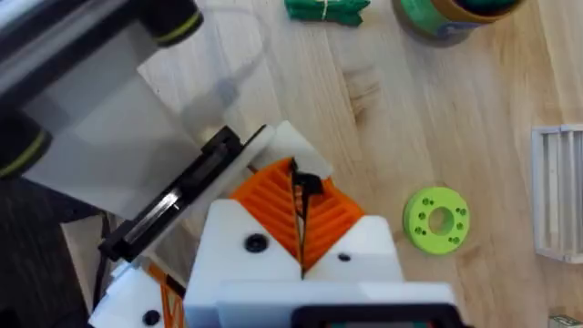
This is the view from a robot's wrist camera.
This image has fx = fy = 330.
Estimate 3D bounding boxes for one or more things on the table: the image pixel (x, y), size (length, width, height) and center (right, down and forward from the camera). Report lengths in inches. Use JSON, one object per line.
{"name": "lime green plastic ring", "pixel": [455, 227], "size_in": [3.6, 3.4, 0.8], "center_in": [7.4, 2.9, 17.3]}

